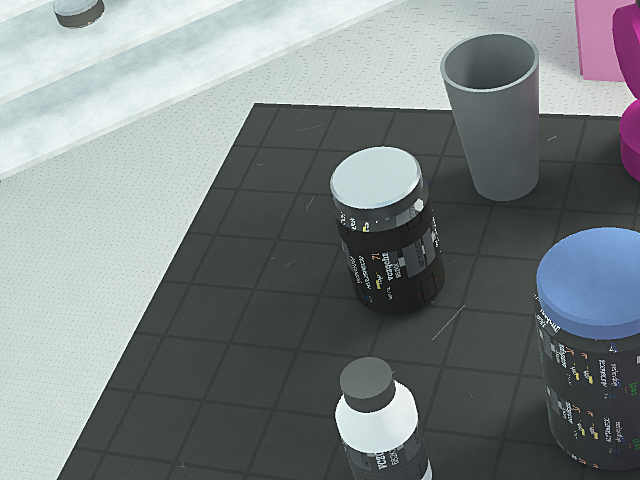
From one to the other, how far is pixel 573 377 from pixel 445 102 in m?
1.436

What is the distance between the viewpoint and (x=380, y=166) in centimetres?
83.4

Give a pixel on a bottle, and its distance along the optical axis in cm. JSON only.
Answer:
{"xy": [380, 424], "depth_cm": 72.0}

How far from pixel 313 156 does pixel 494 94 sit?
0.677 feet

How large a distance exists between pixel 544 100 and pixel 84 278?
2.571 feet

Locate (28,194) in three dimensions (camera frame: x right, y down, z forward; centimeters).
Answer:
(-49.3, -7.7, 215.9)

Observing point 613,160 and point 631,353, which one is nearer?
point 631,353

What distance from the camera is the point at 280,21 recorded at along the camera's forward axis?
2355mm

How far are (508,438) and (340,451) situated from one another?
0.106 m

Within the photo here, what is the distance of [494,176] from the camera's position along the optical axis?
0.923m

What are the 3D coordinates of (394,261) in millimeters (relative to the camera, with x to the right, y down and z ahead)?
(49, 14, 838)

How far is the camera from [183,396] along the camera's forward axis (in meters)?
0.868

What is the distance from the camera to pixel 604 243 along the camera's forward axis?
707 mm

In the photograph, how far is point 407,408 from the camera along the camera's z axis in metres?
0.729

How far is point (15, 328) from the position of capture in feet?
6.329

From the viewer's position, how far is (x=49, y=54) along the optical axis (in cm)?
217.5

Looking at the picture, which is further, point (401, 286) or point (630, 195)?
point (630, 195)

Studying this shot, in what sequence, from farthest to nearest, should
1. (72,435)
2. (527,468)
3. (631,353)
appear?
(72,435), (527,468), (631,353)
